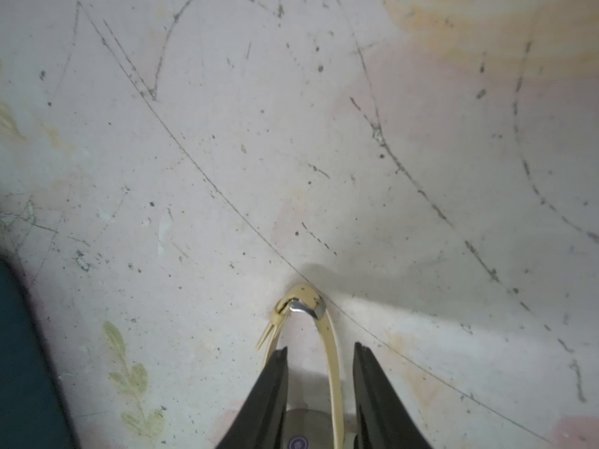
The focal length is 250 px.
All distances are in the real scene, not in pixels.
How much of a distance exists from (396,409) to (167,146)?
0.457 feet

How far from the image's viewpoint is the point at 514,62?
0.266 feet

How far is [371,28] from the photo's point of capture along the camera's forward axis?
9.3 centimetres

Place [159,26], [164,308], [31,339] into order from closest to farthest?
[159,26] → [164,308] → [31,339]

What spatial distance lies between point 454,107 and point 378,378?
92 mm

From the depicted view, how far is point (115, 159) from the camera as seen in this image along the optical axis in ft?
0.472

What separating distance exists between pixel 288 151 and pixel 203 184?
0.158 ft

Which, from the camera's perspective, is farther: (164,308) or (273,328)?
(164,308)

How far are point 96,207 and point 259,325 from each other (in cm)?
11.5

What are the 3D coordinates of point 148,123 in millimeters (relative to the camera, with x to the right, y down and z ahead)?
(-75, -48, 132)

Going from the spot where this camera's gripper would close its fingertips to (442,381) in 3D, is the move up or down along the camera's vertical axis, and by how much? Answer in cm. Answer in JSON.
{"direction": "down", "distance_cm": 2.0}

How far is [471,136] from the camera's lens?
90mm

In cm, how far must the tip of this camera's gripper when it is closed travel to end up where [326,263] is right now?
4.0

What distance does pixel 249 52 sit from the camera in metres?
0.109

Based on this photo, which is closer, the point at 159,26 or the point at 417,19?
the point at 417,19

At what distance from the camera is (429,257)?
0.343 ft

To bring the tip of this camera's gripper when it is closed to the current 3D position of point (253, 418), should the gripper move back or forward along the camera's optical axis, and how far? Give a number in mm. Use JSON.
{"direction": "back", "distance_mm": 31}

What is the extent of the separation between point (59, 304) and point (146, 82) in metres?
0.157

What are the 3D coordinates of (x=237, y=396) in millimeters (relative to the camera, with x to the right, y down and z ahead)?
(-36, 96, 156)

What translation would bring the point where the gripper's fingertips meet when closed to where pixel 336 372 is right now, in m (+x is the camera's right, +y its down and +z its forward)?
(0.011, 0.020, 0.030)

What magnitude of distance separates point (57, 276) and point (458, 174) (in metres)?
0.244

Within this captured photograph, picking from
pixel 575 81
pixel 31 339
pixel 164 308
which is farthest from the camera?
pixel 31 339

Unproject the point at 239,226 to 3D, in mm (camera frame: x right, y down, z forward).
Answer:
(-30, 1, 130)

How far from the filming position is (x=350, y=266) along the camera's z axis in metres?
0.116

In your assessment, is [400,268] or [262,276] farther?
[262,276]

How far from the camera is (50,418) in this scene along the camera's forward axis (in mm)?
200

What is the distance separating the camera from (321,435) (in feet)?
0.433
